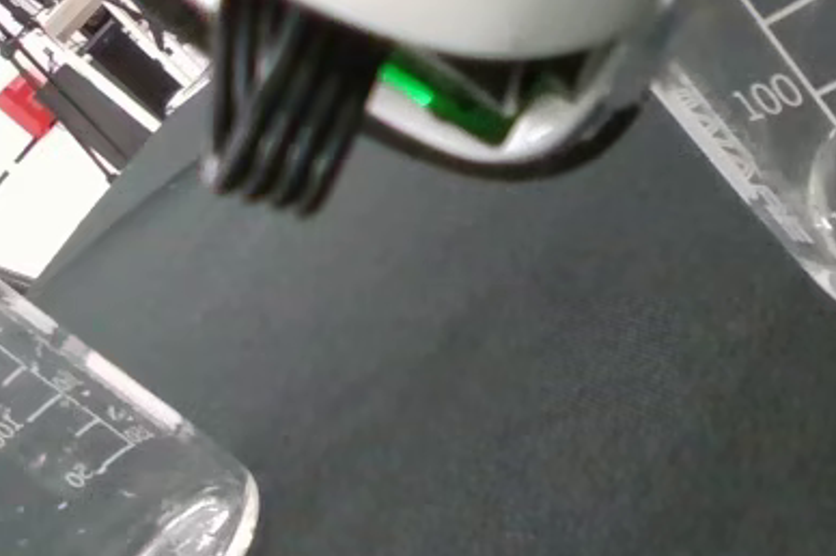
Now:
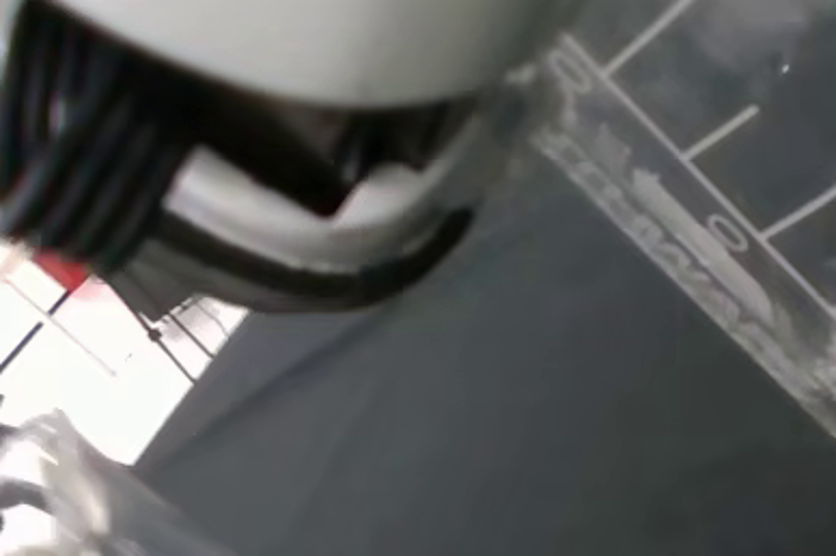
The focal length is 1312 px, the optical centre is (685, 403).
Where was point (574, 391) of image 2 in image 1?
[390, 176]
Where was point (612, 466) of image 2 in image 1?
[404, 237]
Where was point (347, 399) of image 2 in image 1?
[216, 201]
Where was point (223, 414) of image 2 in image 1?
[116, 224]
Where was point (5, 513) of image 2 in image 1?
out of view
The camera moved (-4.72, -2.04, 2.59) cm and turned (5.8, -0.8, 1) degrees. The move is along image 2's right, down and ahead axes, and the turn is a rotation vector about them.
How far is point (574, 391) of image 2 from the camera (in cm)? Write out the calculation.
Match in image 1: (390, 176)
Lens distortion: small
Corrected for the turn = (390, 176) rotated by (-5.8, 0.8, -1) degrees = (410, 316)
Disparity in x = 410 − 574 = -164 px
Pixels from centre = 410 − 685 = -275 px
Depth = (focal length × move right − pixels from centre × move ahead) / disparity = (1312 × (-4.72) − (-275) × 2.59) / (-164) = (-6192.64 − (-712.25)) / (-164) = -5480.39 / (-164) = 33.4 cm
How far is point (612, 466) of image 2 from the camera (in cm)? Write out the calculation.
Match in image 1: (404, 237)
Lens distortion: small
Corrected for the turn = (404, 237) rotated by (-5.8, 0.8, -1) degrees = (423, 376)
Disparity in x = 423 − 612 = -189 px
Pixels from centre = 423 − 685 = -262 px
Depth = (focal length × move right − pixels from centre × move ahead) / disparity = (1312 × (-4.72) − (-262) × 2.59) / (-189) = (-6192.64 − (-678.58)) / (-189) = -5514.06 / (-189) = 29.2 cm
